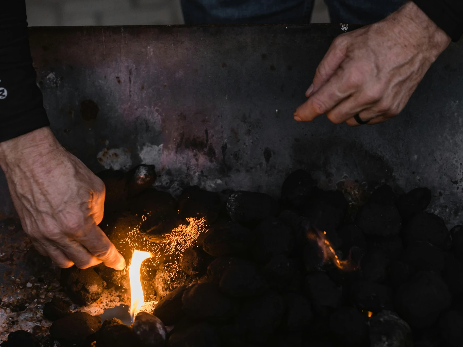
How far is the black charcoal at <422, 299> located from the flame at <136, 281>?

Roughly 287 millimetres

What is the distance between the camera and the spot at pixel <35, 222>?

Roughly 530 millimetres

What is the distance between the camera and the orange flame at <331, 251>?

Roughly 572 millimetres

